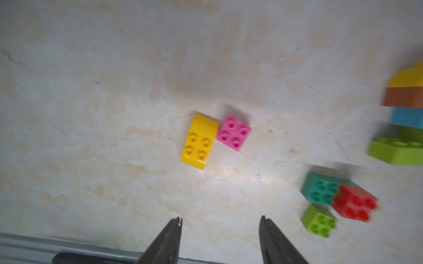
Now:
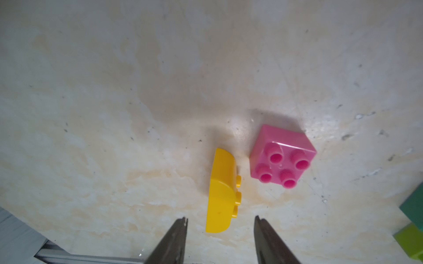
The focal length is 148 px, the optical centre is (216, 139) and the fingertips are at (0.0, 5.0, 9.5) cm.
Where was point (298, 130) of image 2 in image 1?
[246, 121]
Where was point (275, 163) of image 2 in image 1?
[231, 128]
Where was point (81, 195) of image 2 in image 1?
[69, 143]
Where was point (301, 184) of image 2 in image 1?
[246, 161]
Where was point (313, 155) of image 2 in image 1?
[250, 129]
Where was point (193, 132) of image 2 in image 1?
[188, 106]
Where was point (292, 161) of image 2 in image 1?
[239, 130]
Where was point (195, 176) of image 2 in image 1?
[178, 142]
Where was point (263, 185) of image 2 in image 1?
[222, 158]
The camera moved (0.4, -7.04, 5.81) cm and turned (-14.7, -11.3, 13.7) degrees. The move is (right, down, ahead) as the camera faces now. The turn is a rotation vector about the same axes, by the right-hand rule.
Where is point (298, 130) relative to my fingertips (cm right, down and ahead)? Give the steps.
In image 1: (246, 121)
Lens distortion: small
Without the rotation = (246, 121) rotated by (14.7, 11.3, -13.7) degrees = (271, 66)
Disparity in y = 66 - 130 = -64 px
Pixels from centre = 66 - 139 = -73 px
Depth = (focal length * move down - pixels from centre * move ahead) / disparity = (148 * (-7.04) - (-73) * 5.81) / (-64) = (-1041.92 - (-424.13)) / (-64) = -617.79 / (-64) = 9.7 cm
Right of the camera = (x - centre x) * depth / focal length = (298 - 216) * 9.7 / 148 = 5.4 cm
Down from the camera = (y - centre y) * depth / focal length = (130 - 139) * 9.7 / 148 = -0.6 cm
From the fingertips = (right, down, depth) - fingertips = (5.4, -0.6, 9.7) - (0.0, 5.0, 9.5) = (5.4, -5.6, 0.2) cm
Between the fingers? no
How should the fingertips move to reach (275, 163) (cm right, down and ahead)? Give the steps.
In image 1: (231, 128)
Lens distortion: small
Without the rotation = (231, 128) rotated by (14.7, 11.3, -13.7) degrees = (255, 80)
Disparity in y = 80 - 163 = -83 px
Pixels from centre = 80 - 139 = -59 px
Depth = (focal length * move down - pixels from centre * move ahead) / disparity = (148 * (-7.04) - (-59) * 5.81) / (-83) = (-1041.92 - (-342.79)) / (-83) = -699.13 / (-83) = 8.4 cm
Right of the camera = (x - centre x) * depth / focal length = (275 - 216) * 8.4 / 148 = 3.3 cm
Down from the camera = (y - centre y) * depth / focal length = (163 - 139) * 8.4 / 148 = 1.4 cm
From the fingertips = (right, down, depth) - fingertips = (3.3, 1.4, 8.4) - (0.0, 5.0, 9.5) = (3.3, -3.6, -1.1) cm
Between the fingers? no
